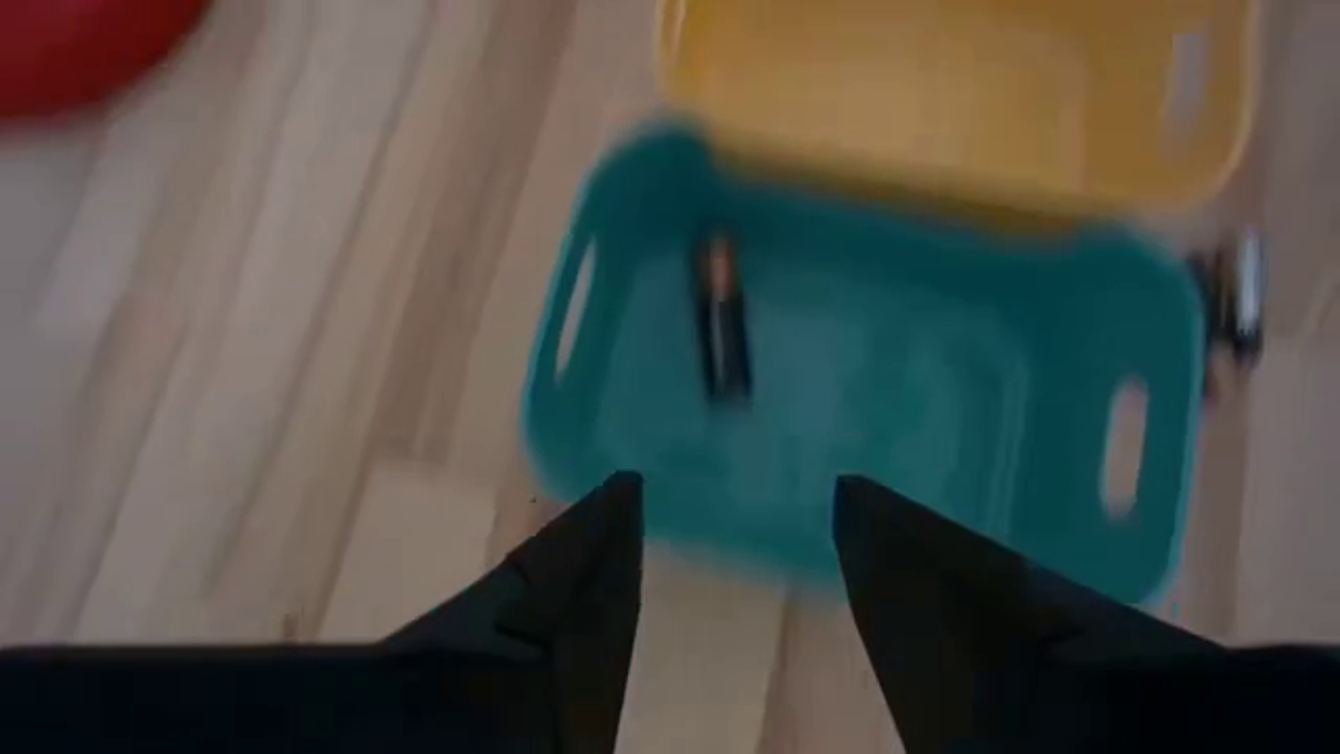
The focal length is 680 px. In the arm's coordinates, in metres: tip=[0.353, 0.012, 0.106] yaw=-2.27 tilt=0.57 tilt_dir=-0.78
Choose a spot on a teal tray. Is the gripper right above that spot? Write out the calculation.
Teal tray: pixel (702, 478)
Going straight down, the gripper lands at: (696, 516)
Gap right in the picture ≈ 0.002 m
Gap up in the picture ≈ 0.011 m
Picture right, in the arm's axes = (cos(yaw), sin(yaw)) = (cos(-2.27), sin(-2.27)) = (-0.644, -0.765)
Picture up, in the arm's axes = (-sin(yaw), cos(yaw)) = (0.765, -0.644)
Move = gap right · picture right + gap up · picture up = 0.002 · (-0.644, -0.765) + 0.011 · (0.765, -0.644) = (0.007, -0.009) m
Target = tip + move = (0.353, 0.012) + (0.007, -0.009) = (0.360, 0.003) m
Distance to move = √(0.007² + (-0.009)²) = 0.011 m
Lined up (within 0.02 m)? 0.011 < 0.02, so yes
